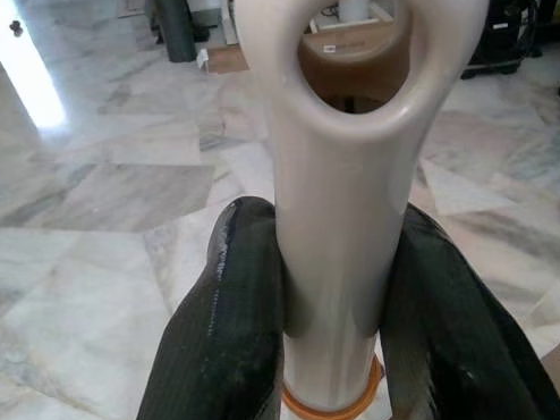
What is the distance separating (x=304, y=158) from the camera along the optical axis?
62 millimetres

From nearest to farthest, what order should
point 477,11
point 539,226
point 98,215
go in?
point 477,11, point 539,226, point 98,215

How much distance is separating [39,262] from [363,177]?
1248mm

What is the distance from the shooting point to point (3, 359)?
961 mm

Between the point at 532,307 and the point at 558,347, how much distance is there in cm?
16.2

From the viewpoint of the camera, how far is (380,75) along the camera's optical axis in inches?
2.65

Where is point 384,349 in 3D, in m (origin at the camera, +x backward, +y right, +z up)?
(-0.088, 0.020, -0.026)

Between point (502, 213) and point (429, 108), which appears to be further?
point (502, 213)

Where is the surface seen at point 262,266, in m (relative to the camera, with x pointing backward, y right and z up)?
(-0.072, -0.003, -0.009)

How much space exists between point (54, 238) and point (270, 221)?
127.0cm

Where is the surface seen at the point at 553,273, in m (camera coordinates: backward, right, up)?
(-0.988, 0.596, -0.137)

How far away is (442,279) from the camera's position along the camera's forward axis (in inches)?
2.81

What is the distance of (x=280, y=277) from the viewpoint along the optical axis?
7.4 centimetres

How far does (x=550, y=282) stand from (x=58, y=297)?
108.2 centimetres

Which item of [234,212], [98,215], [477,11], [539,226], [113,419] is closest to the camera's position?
[477,11]

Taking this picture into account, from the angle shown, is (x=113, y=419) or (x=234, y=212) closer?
(x=234, y=212)

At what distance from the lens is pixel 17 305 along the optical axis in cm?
105.5

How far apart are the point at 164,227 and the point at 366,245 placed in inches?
46.15

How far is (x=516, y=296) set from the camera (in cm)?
95.3

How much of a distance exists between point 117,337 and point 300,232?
994mm

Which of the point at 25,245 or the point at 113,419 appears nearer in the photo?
the point at 113,419

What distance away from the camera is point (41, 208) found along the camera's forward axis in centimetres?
130.8

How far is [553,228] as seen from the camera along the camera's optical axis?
107.9cm
